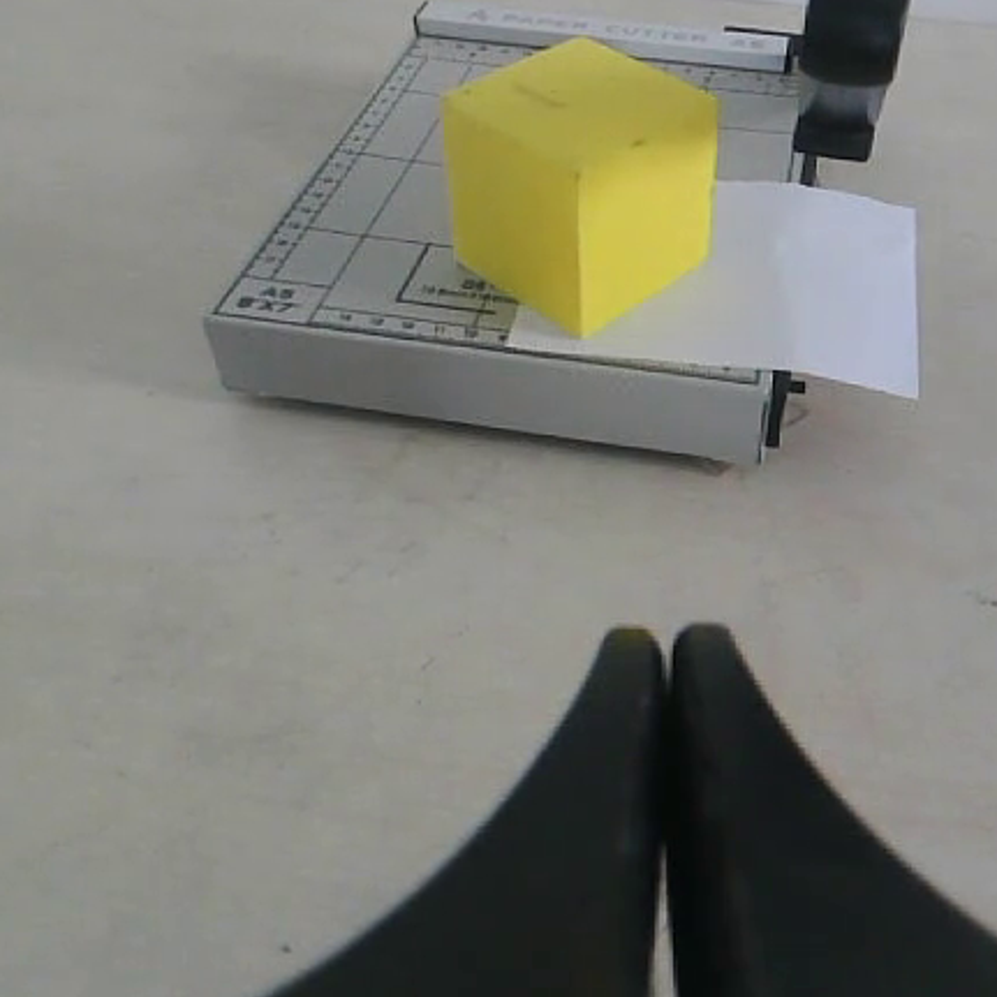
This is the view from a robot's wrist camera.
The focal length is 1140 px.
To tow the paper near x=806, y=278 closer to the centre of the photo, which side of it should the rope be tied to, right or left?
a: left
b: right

a

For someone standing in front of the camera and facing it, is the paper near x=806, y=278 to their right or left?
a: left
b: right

a

